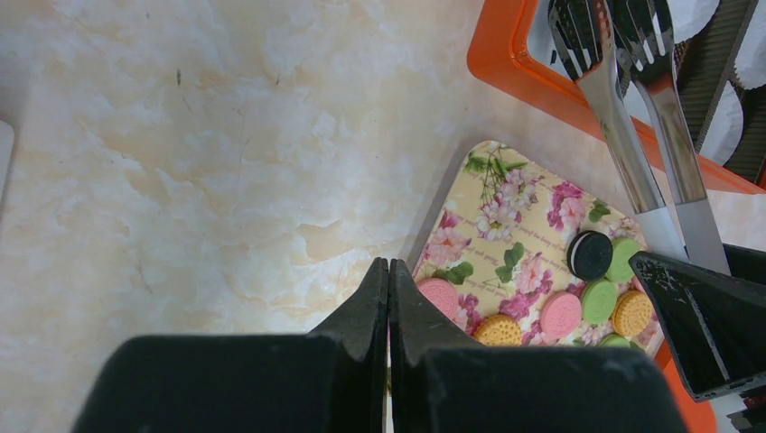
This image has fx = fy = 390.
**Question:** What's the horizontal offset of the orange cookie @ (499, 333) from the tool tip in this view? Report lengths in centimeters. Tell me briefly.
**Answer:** 9.3 cm right, approximately.

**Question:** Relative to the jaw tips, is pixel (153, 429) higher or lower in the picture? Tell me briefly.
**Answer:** In the picture, pixel (153, 429) appears lower than the jaw tips.

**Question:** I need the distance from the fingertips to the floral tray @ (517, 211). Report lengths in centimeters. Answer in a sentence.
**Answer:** That's about 20.8 cm.

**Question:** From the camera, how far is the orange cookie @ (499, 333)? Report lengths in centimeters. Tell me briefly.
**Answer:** Estimated at 32.9 cm.

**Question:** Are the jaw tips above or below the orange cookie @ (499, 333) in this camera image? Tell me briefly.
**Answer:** In the camera image, the jaw tips are above the orange cookie @ (499, 333).

